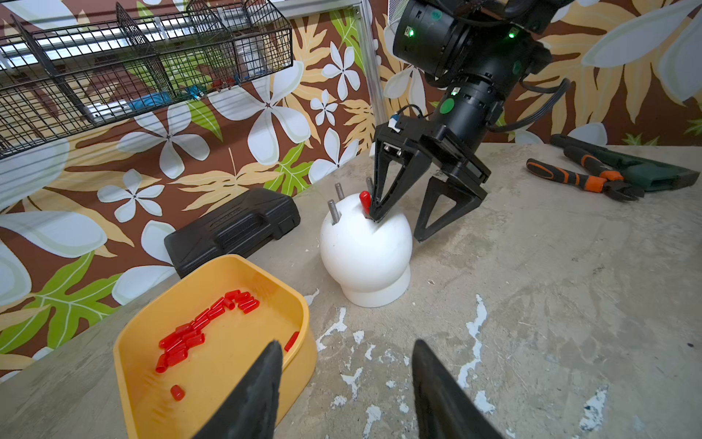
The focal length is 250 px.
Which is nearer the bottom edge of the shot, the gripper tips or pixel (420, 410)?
pixel (420, 410)

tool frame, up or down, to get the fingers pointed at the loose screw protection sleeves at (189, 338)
down

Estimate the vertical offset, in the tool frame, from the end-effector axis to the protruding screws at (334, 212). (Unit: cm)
down by 3.7cm

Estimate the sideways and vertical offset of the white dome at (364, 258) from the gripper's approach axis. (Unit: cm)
right by 1.7cm, down by 7.1cm

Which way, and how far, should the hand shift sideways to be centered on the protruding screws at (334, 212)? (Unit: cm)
left by 1.6cm

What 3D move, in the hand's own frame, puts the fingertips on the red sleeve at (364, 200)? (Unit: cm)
right by 1.7cm, down by 2.1cm, forward by 18.7cm

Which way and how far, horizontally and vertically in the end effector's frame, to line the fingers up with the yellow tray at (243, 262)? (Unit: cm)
left by 14.9cm, down by 12.6cm

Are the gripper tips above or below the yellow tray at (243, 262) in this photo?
below

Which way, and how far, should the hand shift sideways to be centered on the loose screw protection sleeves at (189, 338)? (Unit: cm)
left by 21.6cm

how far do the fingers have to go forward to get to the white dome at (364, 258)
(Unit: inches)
6.1in

